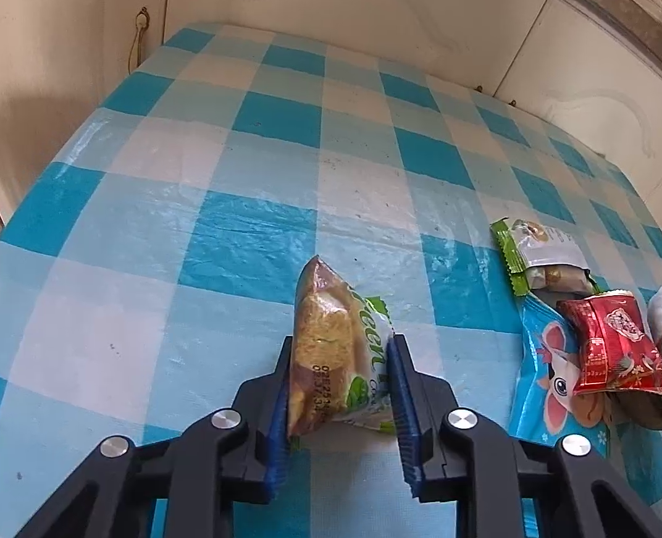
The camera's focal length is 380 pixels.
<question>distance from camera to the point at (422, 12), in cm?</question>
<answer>32.5 centimetres</answer>
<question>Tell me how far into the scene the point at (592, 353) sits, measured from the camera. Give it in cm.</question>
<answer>14.4 centimetres</answer>
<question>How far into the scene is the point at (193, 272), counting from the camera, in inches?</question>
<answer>5.8 inches</answer>
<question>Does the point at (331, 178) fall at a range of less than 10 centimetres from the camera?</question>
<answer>No</answer>
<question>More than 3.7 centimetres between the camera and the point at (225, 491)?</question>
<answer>Yes</answer>
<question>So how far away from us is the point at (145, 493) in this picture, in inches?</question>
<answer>2.6 inches</answer>
